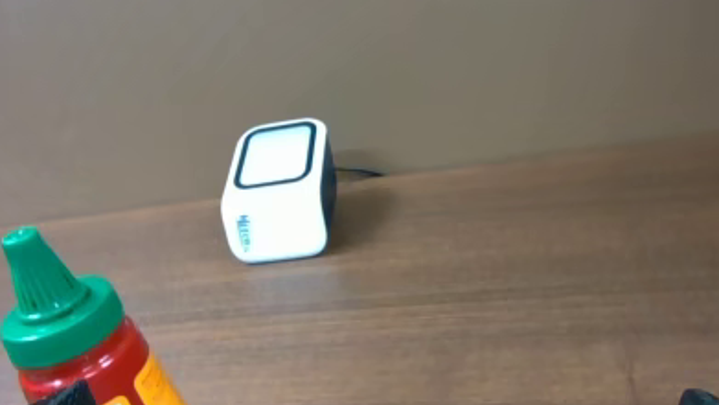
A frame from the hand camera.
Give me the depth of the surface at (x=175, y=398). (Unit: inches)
9.8 in
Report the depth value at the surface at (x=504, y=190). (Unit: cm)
55.5 cm
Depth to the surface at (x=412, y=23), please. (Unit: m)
0.562 m
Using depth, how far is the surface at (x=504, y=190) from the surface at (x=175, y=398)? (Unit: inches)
15.1 in
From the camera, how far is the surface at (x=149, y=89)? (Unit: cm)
63.3 cm
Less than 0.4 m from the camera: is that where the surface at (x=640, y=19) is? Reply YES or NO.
NO
